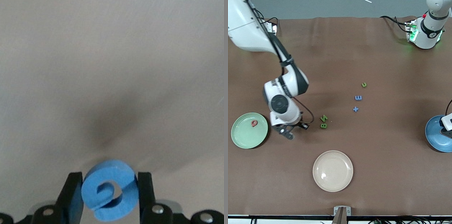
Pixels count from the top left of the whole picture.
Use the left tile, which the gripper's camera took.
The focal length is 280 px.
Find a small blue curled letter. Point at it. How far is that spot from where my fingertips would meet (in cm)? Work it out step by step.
Where the fingertips would meet: pixel (109, 187), depth: about 16.4 cm
Small blue curled letter: pixel (109, 192), depth: about 14.7 cm
Forward = object depth - fingertip depth = 14.7 - 16.4 = -1.7 cm
Right of the fingertips: about 0.1 cm
Down from the fingertips: about -0.3 cm
Total distance = sqrt(forward^2 + right^2 + down^2) = sqrt((-1.7)^2 + 0.1^2 + (-0.3)^2) = 1.7 cm
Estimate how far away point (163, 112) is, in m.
0.176
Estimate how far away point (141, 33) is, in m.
0.167
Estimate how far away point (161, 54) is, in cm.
17.0
